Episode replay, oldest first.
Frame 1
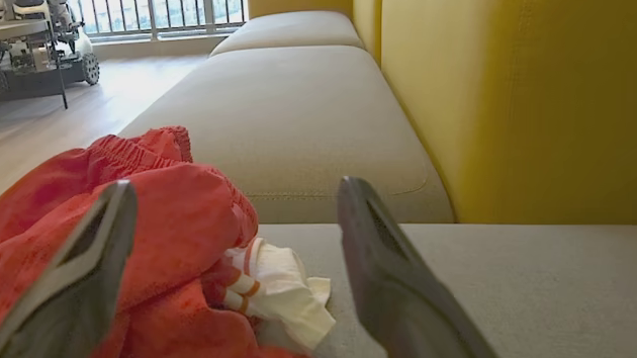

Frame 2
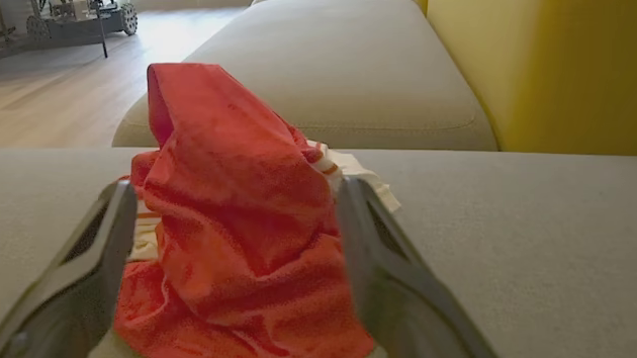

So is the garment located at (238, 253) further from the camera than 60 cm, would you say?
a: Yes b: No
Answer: b
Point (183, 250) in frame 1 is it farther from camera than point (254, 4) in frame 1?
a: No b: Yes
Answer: a
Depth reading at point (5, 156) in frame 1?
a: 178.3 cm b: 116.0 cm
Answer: a
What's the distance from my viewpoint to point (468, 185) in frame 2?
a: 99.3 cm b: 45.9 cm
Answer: b
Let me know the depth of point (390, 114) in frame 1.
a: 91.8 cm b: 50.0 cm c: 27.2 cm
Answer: a
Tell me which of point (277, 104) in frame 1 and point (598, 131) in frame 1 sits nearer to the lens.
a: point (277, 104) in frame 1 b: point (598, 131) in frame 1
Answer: b
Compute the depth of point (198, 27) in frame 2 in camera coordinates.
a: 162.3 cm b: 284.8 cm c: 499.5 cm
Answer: b
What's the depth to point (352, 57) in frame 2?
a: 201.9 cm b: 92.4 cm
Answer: b
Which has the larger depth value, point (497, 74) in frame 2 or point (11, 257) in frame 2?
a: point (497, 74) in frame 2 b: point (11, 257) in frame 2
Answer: a
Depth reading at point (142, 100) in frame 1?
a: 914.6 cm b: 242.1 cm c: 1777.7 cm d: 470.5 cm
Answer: b
